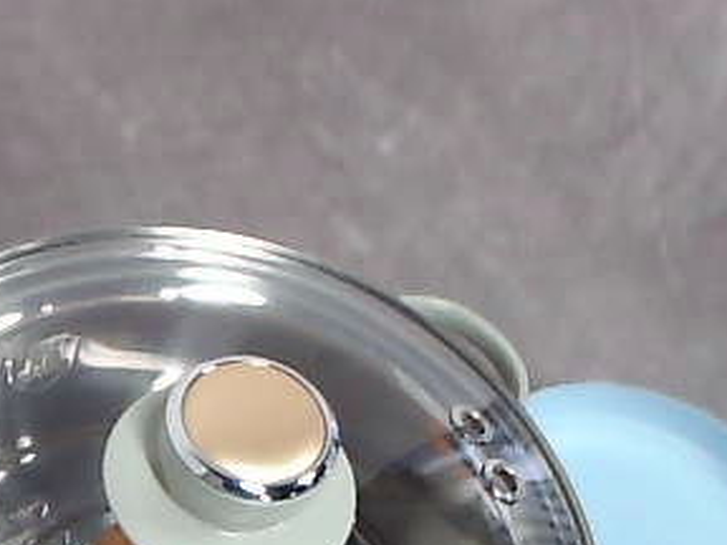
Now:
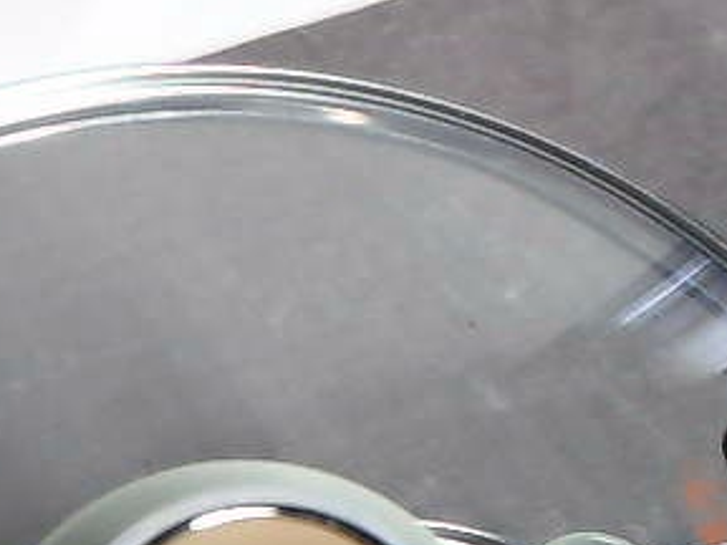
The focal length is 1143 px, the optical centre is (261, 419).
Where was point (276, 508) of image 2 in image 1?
moved
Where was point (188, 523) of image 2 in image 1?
moved
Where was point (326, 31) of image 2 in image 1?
out of view
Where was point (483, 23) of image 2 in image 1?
out of view
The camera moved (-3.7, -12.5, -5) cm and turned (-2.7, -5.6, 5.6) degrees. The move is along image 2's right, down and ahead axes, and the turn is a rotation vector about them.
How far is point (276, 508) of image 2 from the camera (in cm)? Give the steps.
Same point in image 1: it moved, so can't triangulate
Depth ≈ 11.6 cm
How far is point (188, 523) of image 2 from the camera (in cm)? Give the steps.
Same point in image 1: it moved, so can't triangulate
Depth ≈ 11.4 cm
